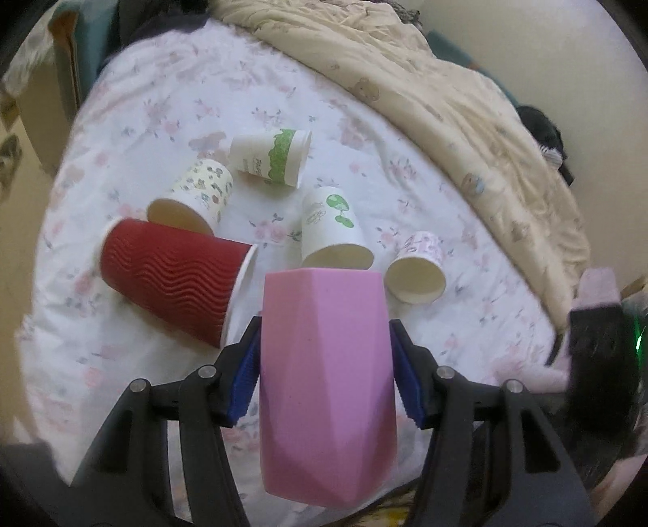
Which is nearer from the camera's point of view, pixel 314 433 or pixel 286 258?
pixel 314 433

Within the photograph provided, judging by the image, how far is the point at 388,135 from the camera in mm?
418

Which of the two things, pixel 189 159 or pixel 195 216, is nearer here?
pixel 195 216

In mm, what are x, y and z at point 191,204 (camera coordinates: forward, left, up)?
(170, 103, 43)

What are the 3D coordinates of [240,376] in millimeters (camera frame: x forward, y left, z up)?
(78, 30, -41)

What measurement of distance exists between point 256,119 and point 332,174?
0.148 meters

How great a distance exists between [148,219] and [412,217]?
34.7 centimetres

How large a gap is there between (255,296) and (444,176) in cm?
42.0

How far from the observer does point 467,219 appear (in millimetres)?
410

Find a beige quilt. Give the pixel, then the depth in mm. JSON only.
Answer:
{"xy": [466, 106], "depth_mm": 552}

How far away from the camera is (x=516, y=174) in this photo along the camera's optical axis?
0.511 metres

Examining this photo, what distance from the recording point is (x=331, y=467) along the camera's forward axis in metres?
0.066

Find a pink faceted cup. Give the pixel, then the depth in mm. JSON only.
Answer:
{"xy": [326, 381], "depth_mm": 75}

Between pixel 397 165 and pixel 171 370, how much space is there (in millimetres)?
429

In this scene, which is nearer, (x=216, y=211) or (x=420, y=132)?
(x=216, y=211)

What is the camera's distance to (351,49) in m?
0.411

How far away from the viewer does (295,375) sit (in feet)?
0.259

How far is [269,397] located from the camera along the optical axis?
0.083 metres

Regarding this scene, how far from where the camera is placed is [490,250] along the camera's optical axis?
402 millimetres
